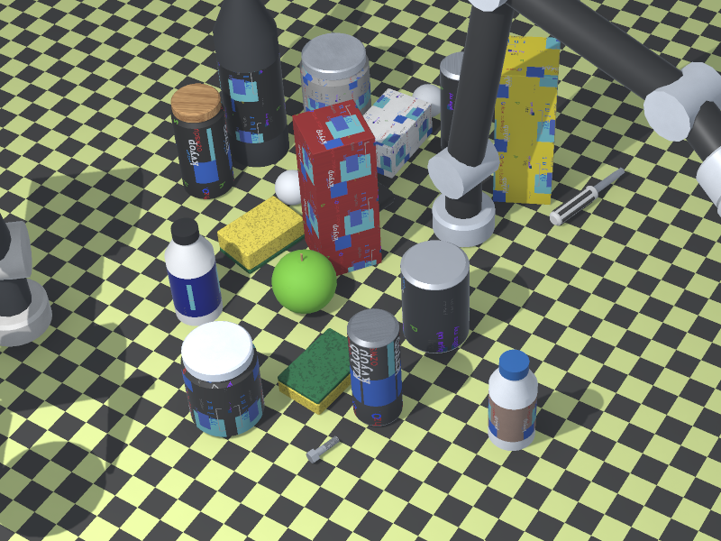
- Tell me the distance from the viewpoint to the spot at pixel <278, 194>. Roughly is fine.
- ~1.8 m
- Tell me the distance from the viewpoint to the jar at <222, 379>. Roughly is fine.
- ~1.5 m
- Tell me the distance from the viewpoint to the bottle at <512, 402>. Roughly is fine.
- ~1.5 m
